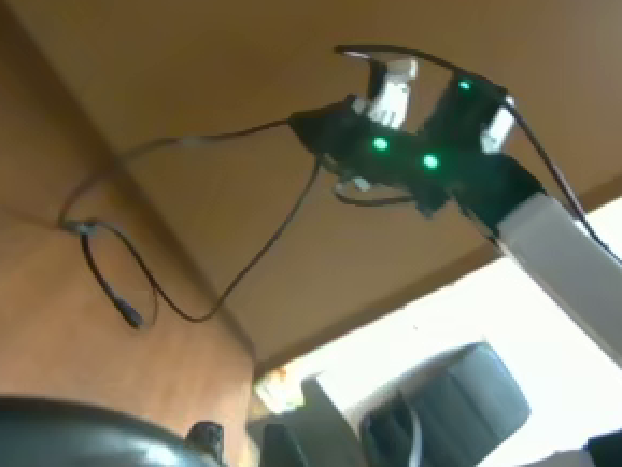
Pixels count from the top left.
<question>Depth to the point at (x=493, y=304), please.
Options: 81 inches | 159 inches | 113 inches | 57 inches</question>
<answer>113 inches</answer>
<question>Estimate the distance between the camera and the point at (x=300, y=330).
Options: 23 inches | 84 inches | 12 inches | 44 inches</question>
<answer>44 inches</answer>
<question>What's the depth of the point at (x=470, y=209) in this frame?
Options: 24 inches | 96 inches | 48 inches</question>
<answer>24 inches</answer>
<question>Give the depth of the point at (x=160, y=18) relative to the camera.
Options: 38 inches | 74 inches</question>
<answer>38 inches</answer>
<question>Am I right that the point at (x=528, y=444) is closer to the camera than the point at (x=612, y=50), or not?
Options: No | Yes</question>
<answer>No</answer>
<question>Estimate the camera's range to the point at (x=257, y=72).
Options: 133 inches | 38 inches | 71 inches</question>
<answer>38 inches</answer>
<question>For the log: distance between the point at (x=300, y=330) and the point at (x=493, y=304)?
Options: 110 inches | 76 inches</question>
<answer>76 inches</answer>
